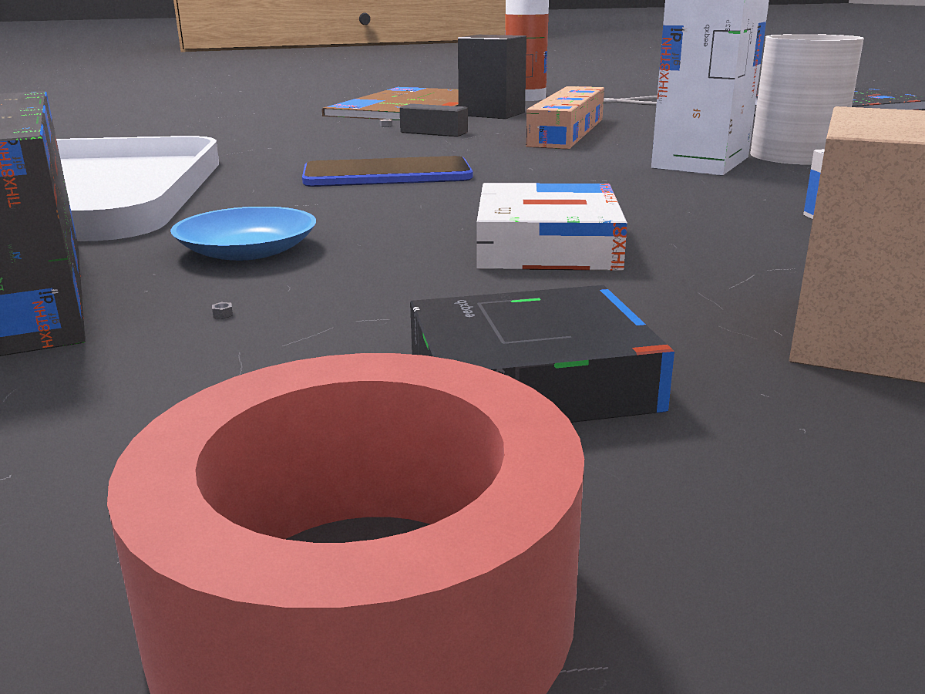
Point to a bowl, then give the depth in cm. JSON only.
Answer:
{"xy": [243, 231], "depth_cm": 54.1}

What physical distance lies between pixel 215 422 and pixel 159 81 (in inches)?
51.76

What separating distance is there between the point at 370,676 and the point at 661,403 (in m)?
0.188

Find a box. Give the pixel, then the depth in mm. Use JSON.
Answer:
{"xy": [554, 347], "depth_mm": 314}

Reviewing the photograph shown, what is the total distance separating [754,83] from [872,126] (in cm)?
41.7

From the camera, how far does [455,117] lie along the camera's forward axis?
34.17 inches

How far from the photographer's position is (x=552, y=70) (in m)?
1.474

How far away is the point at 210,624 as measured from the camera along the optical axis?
0.163 m

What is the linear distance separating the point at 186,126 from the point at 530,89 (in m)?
0.450

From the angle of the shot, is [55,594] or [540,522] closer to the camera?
[540,522]

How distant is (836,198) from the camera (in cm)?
33.0

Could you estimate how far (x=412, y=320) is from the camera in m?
0.358

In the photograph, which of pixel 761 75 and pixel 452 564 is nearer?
pixel 452 564

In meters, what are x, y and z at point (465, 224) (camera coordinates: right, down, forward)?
(0.002, -0.084, 0.568)

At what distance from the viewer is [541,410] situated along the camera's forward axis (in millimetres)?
225

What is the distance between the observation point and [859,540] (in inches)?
9.82

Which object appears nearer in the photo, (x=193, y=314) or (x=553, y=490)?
(x=553, y=490)

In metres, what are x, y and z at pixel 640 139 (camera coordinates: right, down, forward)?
(0.183, -0.213, 0.852)

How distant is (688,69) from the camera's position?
2.234ft
